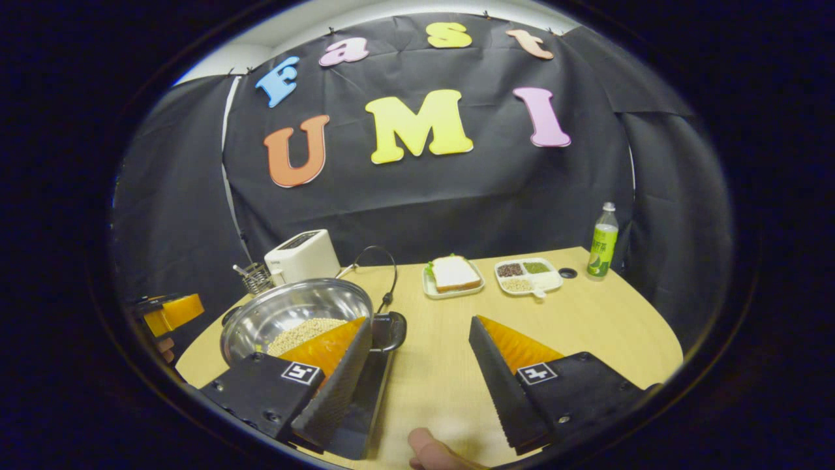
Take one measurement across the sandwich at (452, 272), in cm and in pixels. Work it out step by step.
Real size ≈ 11.1 cm
Edges: (431, 276), (474, 269)
Size in pixels = √((474 - 431)² + (276 - 269)²) = 44 px
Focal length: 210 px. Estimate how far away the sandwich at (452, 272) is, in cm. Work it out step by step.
Depth = focal length × real size / size in pixels = 210 × 11.1 / 44 = 53.0 cm
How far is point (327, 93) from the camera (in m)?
0.591
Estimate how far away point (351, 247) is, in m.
0.795
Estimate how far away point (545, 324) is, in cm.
32.3
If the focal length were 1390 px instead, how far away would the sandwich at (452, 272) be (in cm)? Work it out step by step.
Depth = focal length × real size / size in pixels = 1390 × 11.1 / 44 = 350.7 cm
